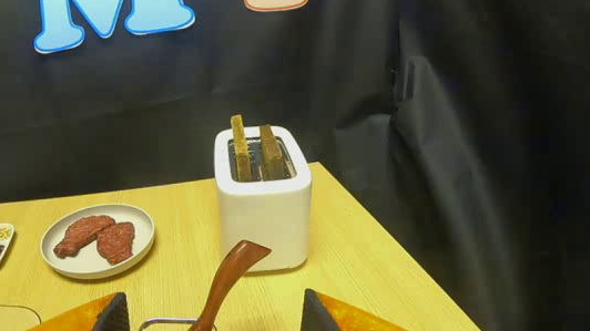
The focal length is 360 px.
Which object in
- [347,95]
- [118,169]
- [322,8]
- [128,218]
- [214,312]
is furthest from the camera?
[347,95]

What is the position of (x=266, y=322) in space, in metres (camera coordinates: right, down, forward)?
(-0.025, 0.219, 0.397)

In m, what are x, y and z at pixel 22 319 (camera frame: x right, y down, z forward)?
(-0.352, 0.251, 0.332)

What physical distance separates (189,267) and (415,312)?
0.33m

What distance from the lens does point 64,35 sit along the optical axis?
0.58 m

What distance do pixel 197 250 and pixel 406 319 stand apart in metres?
0.33

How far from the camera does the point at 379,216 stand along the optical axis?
3.348 feet

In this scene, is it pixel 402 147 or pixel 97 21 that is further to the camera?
pixel 402 147

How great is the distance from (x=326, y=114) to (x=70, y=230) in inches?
28.03

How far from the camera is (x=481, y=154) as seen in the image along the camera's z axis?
2.546 feet

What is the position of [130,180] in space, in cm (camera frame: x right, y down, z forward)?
(-38.2, 4.4, 76.5)

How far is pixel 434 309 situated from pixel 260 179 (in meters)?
0.31

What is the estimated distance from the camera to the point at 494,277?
0.75 m

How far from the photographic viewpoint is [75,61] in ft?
2.00

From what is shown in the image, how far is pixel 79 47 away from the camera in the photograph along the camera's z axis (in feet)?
1.98

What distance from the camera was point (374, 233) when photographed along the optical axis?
582 mm

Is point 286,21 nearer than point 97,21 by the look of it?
No

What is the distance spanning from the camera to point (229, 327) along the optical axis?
1.263 ft

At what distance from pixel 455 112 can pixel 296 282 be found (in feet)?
2.06

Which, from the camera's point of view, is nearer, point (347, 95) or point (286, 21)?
point (286, 21)

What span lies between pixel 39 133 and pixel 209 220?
448mm

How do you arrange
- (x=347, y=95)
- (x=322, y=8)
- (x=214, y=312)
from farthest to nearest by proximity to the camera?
(x=347, y=95) → (x=322, y=8) → (x=214, y=312)

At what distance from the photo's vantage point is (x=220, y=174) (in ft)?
1.48
